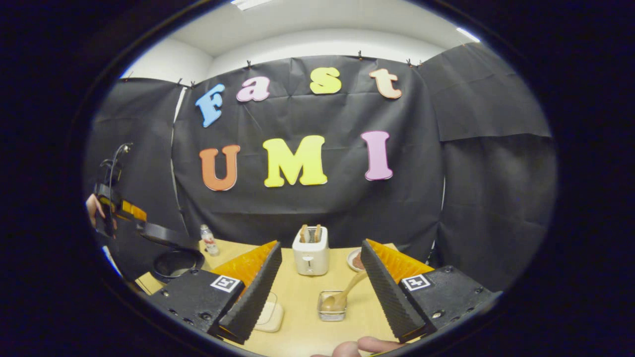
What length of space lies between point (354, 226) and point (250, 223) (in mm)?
635

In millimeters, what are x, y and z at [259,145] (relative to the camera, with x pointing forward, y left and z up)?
(900, 365, 248)

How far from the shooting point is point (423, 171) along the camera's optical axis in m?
0.844

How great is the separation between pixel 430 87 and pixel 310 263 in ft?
4.619

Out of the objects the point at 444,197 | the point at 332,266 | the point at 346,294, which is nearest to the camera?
the point at 346,294

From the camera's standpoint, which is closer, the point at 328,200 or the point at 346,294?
the point at 346,294

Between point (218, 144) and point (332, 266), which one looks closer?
point (332, 266)

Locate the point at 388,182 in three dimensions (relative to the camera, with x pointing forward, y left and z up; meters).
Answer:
(0.876, -0.403, -0.006)

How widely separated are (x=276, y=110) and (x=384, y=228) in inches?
42.53

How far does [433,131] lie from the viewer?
808 millimetres

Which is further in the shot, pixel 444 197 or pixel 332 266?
pixel 444 197

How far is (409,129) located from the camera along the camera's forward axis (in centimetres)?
83.8

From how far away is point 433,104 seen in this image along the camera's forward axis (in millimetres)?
773

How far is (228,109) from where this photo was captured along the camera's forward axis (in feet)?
2.792

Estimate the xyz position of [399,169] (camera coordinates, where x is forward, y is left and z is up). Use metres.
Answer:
(0.866, -0.478, 0.078)

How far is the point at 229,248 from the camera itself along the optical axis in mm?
734

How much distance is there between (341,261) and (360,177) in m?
0.521

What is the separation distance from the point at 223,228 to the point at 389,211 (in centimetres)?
107.6

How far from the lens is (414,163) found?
2.789ft

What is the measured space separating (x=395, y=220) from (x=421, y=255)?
44.2 centimetres

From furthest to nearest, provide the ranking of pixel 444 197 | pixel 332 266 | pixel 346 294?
pixel 444 197 > pixel 332 266 > pixel 346 294

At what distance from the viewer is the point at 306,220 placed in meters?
0.893

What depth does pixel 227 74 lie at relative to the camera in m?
0.814
